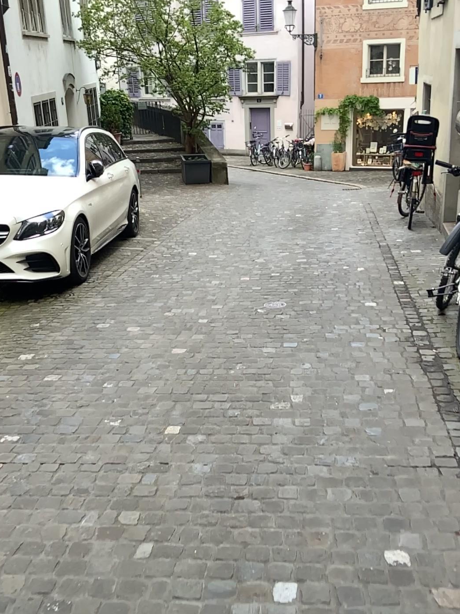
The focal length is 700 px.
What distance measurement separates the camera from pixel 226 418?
11.7 ft

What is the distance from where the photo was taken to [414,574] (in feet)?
7.61

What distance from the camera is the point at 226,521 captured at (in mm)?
2658

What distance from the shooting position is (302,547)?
2478 millimetres

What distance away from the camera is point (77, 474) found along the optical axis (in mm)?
3058

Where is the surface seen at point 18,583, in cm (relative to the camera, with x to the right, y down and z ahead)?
(-71, 93, 234)

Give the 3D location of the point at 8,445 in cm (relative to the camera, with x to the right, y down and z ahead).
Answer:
(-106, 66, 337)

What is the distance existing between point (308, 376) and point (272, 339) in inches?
26.3

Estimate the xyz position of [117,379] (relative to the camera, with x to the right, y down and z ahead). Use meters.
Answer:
(-0.67, 0.43, 4.15)

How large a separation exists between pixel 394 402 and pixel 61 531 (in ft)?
6.06

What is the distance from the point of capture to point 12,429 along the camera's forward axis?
355 centimetres

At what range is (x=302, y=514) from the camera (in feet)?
8.81

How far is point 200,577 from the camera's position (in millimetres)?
2336

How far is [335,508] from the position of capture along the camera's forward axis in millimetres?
2720
